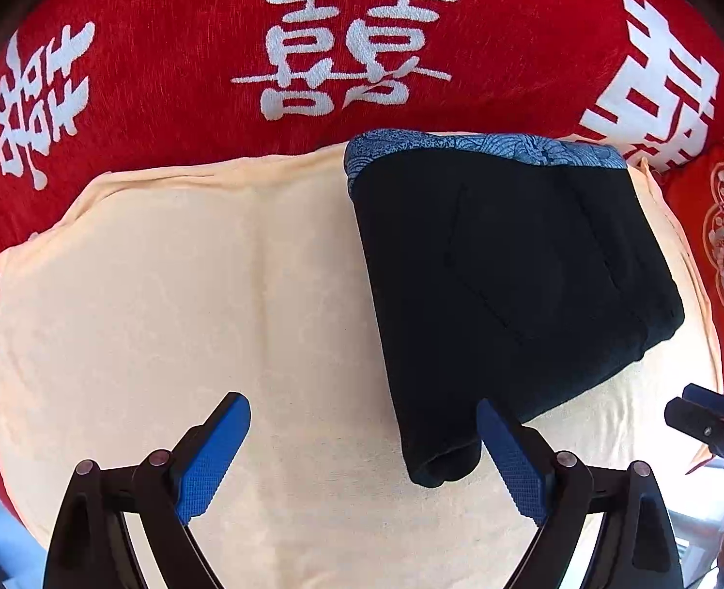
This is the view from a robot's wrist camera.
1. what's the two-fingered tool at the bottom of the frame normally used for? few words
grasping and picking up objects
2. Where along the depth axis is the peach towel at column 166, row 296, counting from the camera?
22.1 centimetres
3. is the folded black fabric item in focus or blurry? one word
focus
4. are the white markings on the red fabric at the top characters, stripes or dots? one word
characters
